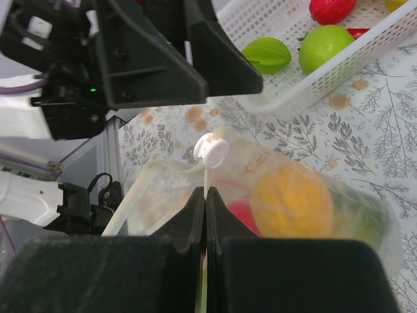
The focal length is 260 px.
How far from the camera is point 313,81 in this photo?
322 mm

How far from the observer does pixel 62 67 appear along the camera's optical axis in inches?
8.85

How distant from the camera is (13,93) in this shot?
0.869 ft

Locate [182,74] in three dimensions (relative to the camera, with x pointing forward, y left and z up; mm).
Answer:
(152, 15, 51)

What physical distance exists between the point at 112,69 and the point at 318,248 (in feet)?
0.609

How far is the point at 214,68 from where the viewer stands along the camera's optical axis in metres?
0.207

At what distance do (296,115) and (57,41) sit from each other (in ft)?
1.128

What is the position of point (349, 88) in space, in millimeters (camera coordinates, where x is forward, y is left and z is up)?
(401, -222, 111)

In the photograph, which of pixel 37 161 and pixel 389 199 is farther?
pixel 37 161

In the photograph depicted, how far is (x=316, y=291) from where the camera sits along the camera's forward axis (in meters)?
0.030

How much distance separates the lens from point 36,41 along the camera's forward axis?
0.671ft

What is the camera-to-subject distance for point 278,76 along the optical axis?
18.67 inches

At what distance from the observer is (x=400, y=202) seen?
312mm

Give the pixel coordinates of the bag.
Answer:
(307, 202)

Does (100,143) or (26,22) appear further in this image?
(100,143)

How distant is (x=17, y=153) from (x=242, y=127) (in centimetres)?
66.0

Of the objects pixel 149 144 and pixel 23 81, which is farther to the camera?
pixel 149 144

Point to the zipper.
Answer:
[215,153]

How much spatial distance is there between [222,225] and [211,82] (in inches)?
6.00
